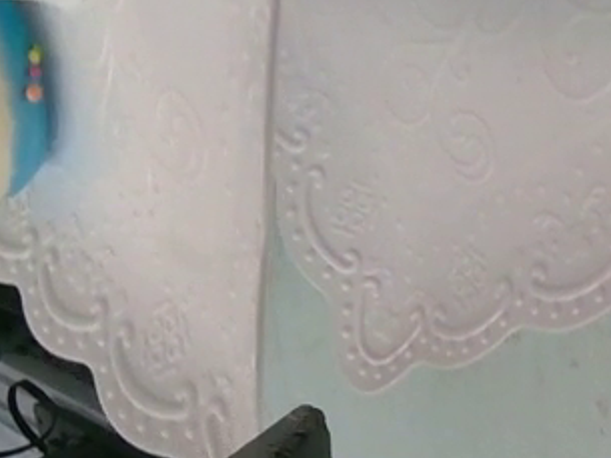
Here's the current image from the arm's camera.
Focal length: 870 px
The spot at (337,59) appears at a camera distance of 34.2 cm.
The spot at (305,79) is at a depth of 35.7 cm.
The spot at (537,279) has a depth from the camera of 27.7 cm.
From the lens, the spot at (543,349) is about 29.7 cm away.
The spot at (559,59) appears at a camera distance of 26.2 cm.
Of the spot at (319,11) and the spot at (465,129), the one farther from the camera is the spot at (319,11).
